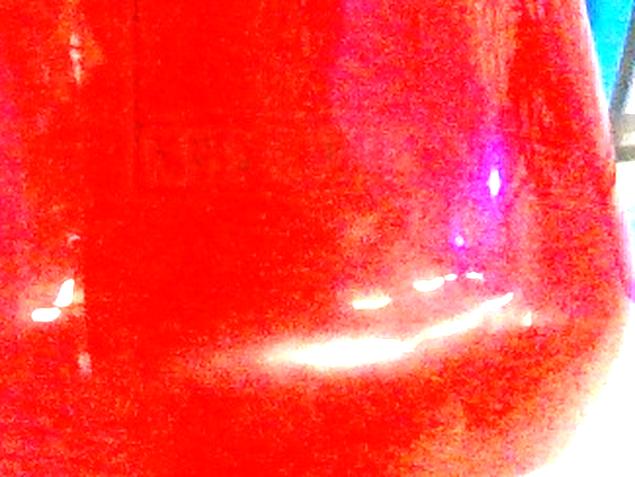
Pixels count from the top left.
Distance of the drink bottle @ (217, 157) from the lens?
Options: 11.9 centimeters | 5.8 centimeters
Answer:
5.8 centimeters
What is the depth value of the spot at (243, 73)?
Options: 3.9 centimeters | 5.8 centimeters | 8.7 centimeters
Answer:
5.8 centimeters
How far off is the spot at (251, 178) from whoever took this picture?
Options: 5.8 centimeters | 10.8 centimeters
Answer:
5.8 centimeters
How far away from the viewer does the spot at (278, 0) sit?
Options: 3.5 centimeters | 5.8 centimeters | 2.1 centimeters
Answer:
5.8 centimeters
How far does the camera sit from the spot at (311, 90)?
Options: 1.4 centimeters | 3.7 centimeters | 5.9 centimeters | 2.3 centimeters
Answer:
5.9 centimeters
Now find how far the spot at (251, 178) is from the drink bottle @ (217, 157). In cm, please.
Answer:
0.3 centimeters
